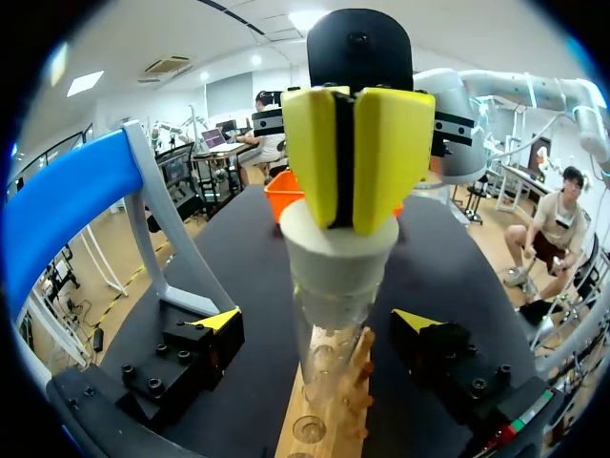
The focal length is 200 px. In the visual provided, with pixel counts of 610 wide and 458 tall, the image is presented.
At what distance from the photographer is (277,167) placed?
1.67m

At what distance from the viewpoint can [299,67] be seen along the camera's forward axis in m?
3.67

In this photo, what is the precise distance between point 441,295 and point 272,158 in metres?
2.37

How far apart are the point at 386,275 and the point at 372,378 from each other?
18.0cm

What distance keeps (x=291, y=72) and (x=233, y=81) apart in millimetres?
1649

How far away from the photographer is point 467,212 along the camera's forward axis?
6.857 feet

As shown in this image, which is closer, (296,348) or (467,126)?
(467,126)

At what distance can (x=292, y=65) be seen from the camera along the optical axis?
3650 mm

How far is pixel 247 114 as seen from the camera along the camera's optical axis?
451.3 centimetres

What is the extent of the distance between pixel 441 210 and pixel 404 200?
0.13 m

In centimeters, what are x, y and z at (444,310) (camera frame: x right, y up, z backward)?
(20.1, -11.1, -25.2)

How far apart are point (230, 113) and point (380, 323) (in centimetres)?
613.5

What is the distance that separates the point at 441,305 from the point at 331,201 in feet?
0.99

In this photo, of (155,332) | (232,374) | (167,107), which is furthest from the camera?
(167,107)

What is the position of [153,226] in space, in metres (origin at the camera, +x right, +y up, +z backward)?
(-1.171, 0.088, -1.131)

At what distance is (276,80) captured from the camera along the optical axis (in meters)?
3.94

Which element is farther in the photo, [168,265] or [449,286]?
[168,265]

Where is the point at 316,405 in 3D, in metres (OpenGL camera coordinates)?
(0.002, -0.162, -0.147)

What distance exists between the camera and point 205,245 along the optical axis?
39.6cm

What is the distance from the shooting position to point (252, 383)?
18.0 centimetres

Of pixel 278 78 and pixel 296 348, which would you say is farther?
pixel 278 78

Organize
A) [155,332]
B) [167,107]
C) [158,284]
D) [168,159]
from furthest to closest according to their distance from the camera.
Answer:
[167,107], [168,159], [158,284], [155,332]

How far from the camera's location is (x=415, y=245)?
38.9 cm
